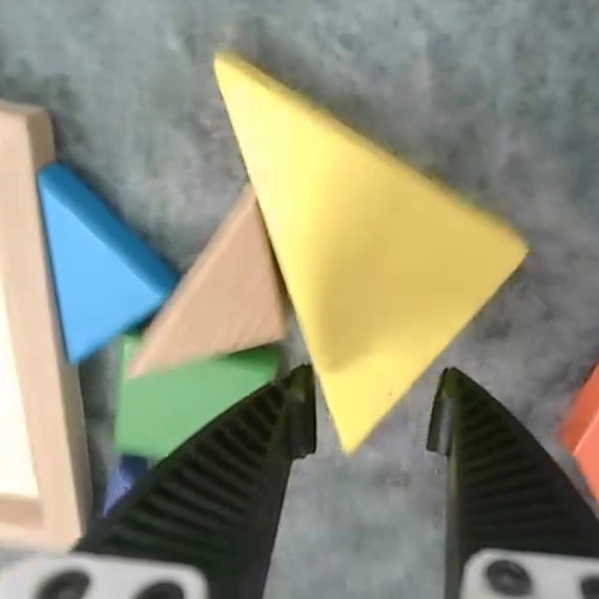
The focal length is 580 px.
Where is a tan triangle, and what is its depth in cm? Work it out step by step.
Location: (225, 309)
Endpoints: (183, 277), (274, 341)
Span in the image = √((274 - 183)² + (341 - 277)²) = 111 px
Actual span ≈ 2.3 cm
Distance from the camera = focal length × actual span / span in the image = 580 × 2.3 / 111 = 12.0 cm
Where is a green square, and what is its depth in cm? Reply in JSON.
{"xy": [168, 405], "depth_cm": 13.6}
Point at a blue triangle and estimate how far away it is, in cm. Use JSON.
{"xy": [112, 280], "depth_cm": 12.0}
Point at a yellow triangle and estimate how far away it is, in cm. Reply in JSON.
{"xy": [389, 262], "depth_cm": 11.2}
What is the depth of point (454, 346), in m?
0.133
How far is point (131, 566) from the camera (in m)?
0.071
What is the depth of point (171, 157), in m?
0.115
